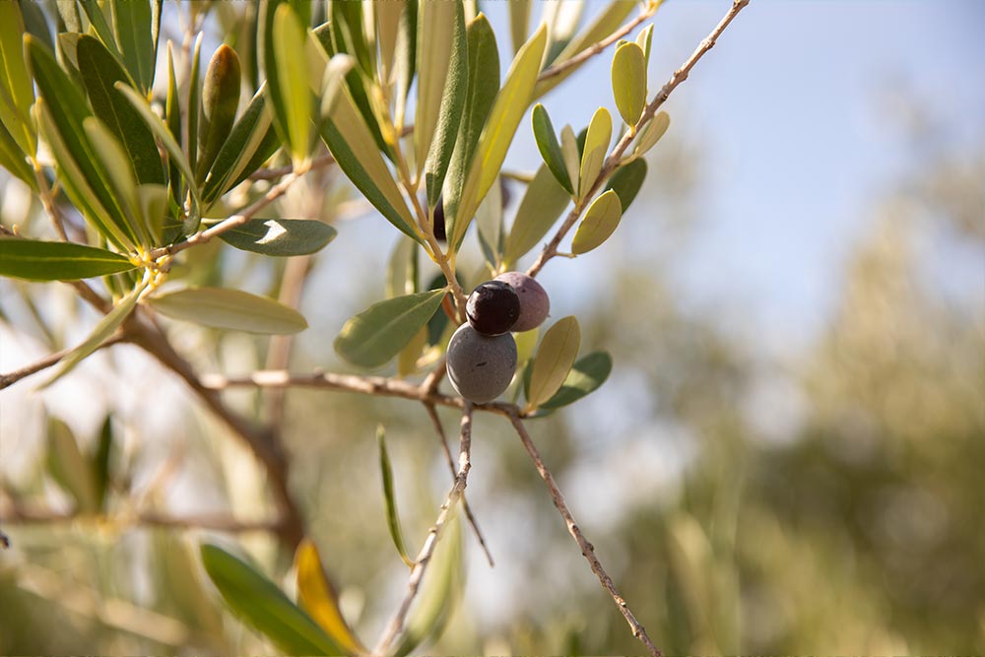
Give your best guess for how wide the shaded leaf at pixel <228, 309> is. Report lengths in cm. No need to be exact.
1 centimeter
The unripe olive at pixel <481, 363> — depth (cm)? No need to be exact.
24 centimeters
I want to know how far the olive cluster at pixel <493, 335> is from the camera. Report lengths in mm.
239 millimeters
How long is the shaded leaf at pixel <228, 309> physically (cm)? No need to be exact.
4 centimeters
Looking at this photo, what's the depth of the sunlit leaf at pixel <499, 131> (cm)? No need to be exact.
22 centimeters
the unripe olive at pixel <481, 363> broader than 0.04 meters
No
